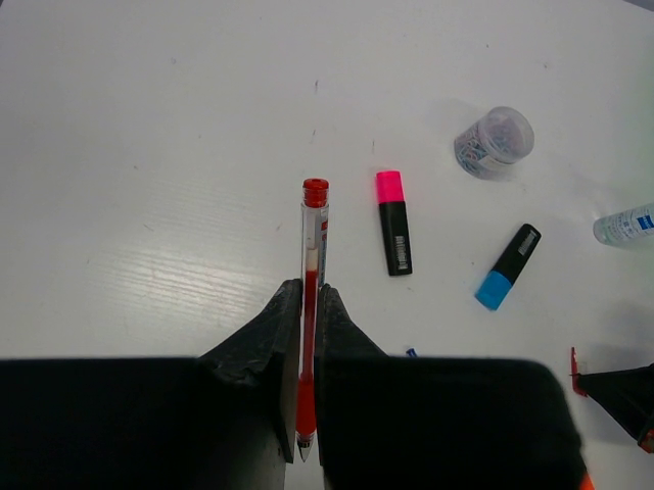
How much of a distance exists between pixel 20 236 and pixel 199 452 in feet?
1.241

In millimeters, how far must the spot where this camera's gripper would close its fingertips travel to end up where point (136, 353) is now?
250

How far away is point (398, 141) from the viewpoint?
42.6 centimetres

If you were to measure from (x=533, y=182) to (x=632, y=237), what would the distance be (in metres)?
0.116

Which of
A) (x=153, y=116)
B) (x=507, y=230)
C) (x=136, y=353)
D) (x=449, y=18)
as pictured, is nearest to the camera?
(x=136, y=353)

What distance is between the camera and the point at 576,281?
44.3 cm

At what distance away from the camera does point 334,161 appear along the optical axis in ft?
1.331

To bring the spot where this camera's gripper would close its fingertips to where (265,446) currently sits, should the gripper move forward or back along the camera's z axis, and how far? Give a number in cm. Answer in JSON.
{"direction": "back", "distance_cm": 8.6}

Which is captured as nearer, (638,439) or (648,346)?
(638,439)

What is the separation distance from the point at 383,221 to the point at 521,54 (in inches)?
11.58

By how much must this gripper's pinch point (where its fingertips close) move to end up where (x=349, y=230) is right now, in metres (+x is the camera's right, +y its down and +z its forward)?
(0.029, -0.035, 0.246)

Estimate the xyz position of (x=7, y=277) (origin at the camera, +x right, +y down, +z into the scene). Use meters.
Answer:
(-0.260, 0.023, 0.323)

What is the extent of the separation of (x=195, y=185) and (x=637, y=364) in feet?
1.665

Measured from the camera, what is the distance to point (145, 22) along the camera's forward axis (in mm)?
389

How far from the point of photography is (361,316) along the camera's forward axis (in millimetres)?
382

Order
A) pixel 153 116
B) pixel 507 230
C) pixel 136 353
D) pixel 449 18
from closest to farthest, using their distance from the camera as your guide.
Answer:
pixel 136 353 < pixel 153 116 < pixel 507 230 < pixel 449 18

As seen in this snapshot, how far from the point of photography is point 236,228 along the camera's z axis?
0.372 m

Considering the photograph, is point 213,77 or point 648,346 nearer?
point 213,77

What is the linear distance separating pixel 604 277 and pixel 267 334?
0.488m

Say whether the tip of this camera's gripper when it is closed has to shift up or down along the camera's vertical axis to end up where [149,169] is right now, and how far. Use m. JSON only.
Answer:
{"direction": "up", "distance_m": 0.088}

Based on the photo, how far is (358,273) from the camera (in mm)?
390

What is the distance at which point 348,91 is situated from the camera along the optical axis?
0.424 metres

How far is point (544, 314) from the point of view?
1.399 ft

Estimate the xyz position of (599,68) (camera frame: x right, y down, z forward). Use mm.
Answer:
(351, -232, 512)

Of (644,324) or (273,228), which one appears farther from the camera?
(644,324)

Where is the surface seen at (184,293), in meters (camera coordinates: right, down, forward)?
(-0.125, 0.039, 0.351)

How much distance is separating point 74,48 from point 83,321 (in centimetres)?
25.2
